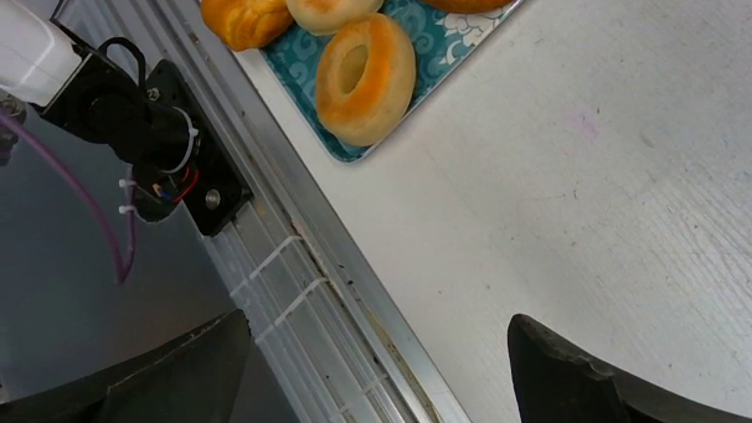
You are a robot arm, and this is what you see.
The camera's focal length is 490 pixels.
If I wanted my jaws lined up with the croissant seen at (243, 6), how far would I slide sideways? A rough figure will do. 5 inches to the left
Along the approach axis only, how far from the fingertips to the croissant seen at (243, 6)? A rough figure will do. 13 inches
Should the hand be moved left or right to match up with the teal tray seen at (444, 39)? right
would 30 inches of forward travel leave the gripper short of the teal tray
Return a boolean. false
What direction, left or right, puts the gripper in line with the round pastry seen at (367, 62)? left
